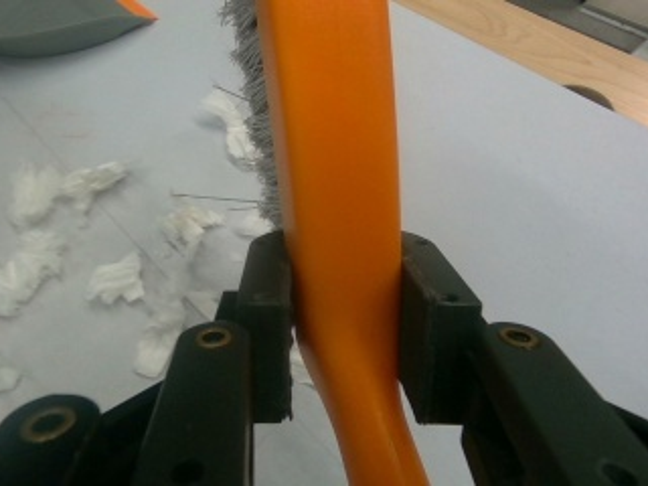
**How far away does the spot at pixel (x=92, y=94) sit from the point where this was shot?
Options: 33 centimetres | 16 centimetres**
33 centimetres

**Taking the spot at pixel (x=266, y=448) as the reference, how far behind it is the spot at pixel (x=189, y=53) in depth?
Options: 15 centimetres | 9 centimetres | 6 centimetres | 23 centimetres**
15 centimetres

**Which object, the spot at pixel (x=375, y=146) or the spot at pixel (x=203, y=187), has more distance to the camera?
Options: the spot at pixel (x=203, y=187) | the spot at pixel (x=375, y=146)**
the spot at pixel (x=203, y=187)

**Along the viewing direction, how far away is the spot at pixel (x=114, y=329)?
Options: 23 centimetres | 3 centimetres | 5 centimetres | 11 centimetres**
23 centimetres

